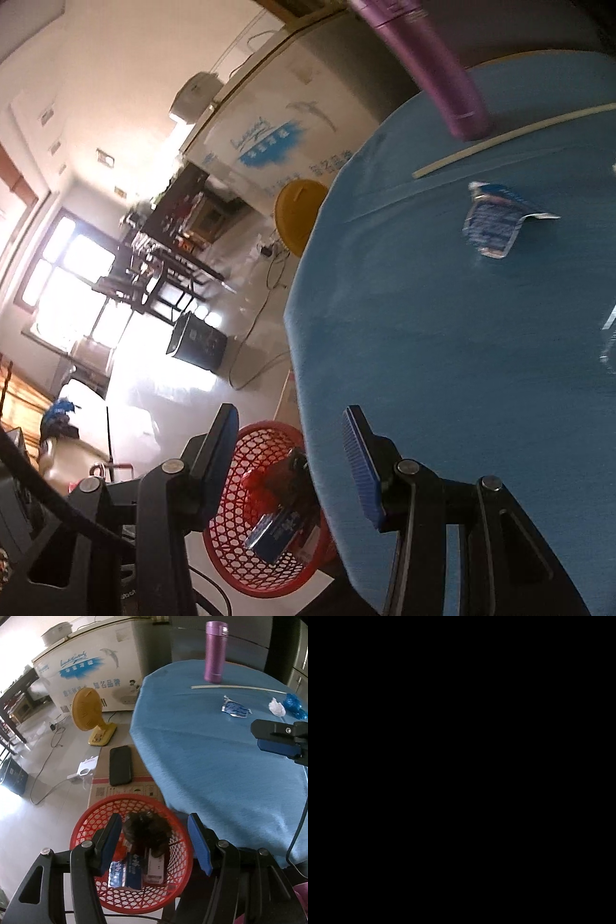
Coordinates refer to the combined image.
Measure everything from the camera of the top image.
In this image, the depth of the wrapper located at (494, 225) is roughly 212 millimeters.
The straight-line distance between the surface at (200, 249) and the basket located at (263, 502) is 3294 millimeters.
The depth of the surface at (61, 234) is 3584 millimeters.
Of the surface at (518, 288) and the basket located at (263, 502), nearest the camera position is the surface at (518, 288).
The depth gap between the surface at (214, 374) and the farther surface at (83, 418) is 1015 millimeters.
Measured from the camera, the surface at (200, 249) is 3253 millimeters away.
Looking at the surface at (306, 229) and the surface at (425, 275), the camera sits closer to the surface at (425, 275).
